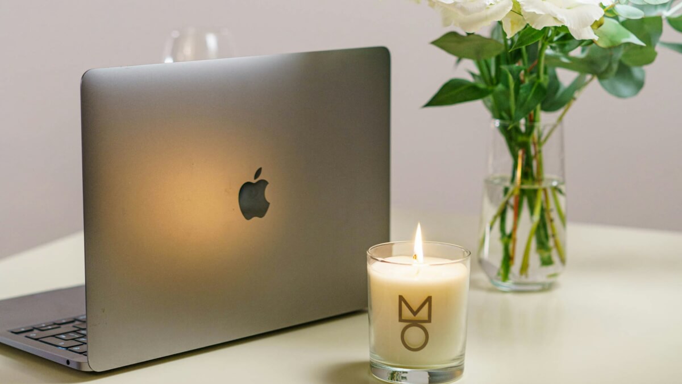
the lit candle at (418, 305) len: 10.2 cm.
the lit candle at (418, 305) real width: 6.8 cm.
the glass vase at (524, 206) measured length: 15.1 cm.
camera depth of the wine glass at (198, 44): 140.9 cm.
